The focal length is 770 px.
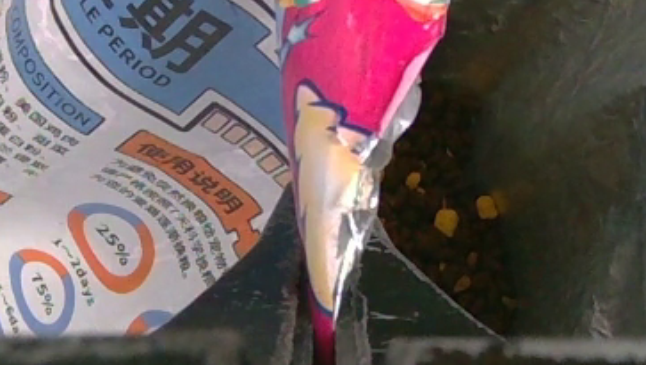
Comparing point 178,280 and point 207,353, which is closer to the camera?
point 207,353

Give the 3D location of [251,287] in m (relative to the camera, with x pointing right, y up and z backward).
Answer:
(-0.008, -0.012, -0.093)

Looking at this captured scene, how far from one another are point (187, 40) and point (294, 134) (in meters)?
0.055

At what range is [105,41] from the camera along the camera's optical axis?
0.148m

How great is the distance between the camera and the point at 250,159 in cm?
15.7

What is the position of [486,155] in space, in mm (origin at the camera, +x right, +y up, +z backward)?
(71, 12, -329)

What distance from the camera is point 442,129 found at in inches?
13.19

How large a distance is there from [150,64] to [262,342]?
85mm

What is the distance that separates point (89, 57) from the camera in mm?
151

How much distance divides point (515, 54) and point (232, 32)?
17.0 cm

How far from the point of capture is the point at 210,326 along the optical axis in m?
0.081

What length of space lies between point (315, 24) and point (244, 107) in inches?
2.21

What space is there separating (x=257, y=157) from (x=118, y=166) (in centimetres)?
3.3

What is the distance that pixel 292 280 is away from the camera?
0.096m

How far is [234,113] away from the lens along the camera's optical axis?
151 mm

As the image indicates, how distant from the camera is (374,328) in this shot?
0.081 meters

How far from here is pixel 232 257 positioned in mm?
171

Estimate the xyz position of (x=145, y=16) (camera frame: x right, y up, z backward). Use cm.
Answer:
(-3.3, 3.1, -14.2)

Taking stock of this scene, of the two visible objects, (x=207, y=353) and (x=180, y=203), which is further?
(x=180, y=203)

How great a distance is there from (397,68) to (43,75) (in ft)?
0.303
